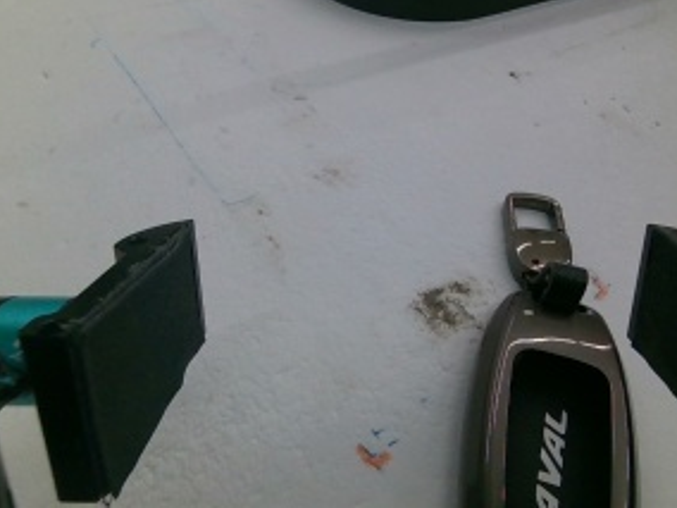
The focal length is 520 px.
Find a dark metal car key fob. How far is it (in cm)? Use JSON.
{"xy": [549, 451], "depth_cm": 13.0}
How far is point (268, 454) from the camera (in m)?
0.135
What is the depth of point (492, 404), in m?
0.132
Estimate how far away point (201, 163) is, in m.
0.211
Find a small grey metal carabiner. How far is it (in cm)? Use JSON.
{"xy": [537, 246], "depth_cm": 18.2}
